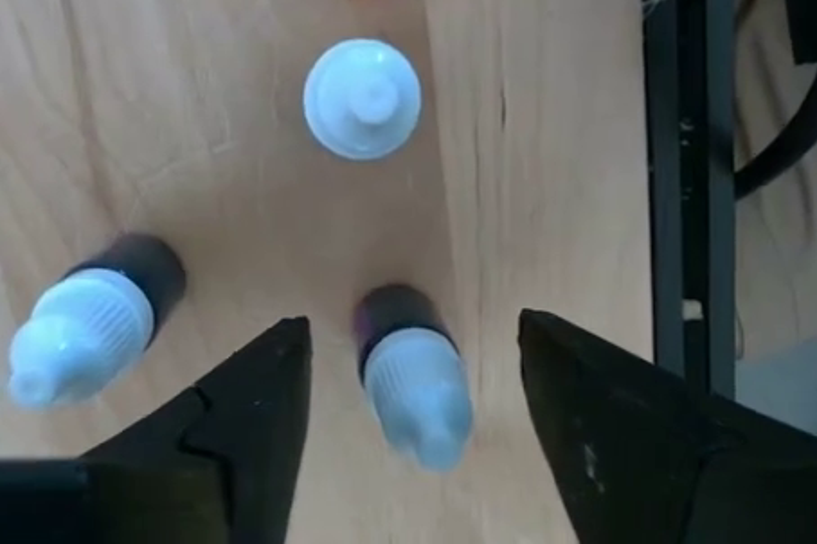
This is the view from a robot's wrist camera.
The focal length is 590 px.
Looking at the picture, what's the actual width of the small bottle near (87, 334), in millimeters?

17 millimeters

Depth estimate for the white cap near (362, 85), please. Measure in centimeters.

7.3 centimeters

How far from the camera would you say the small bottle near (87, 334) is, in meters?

0.081 meters

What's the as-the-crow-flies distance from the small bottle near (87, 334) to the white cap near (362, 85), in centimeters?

5.1 centimeters

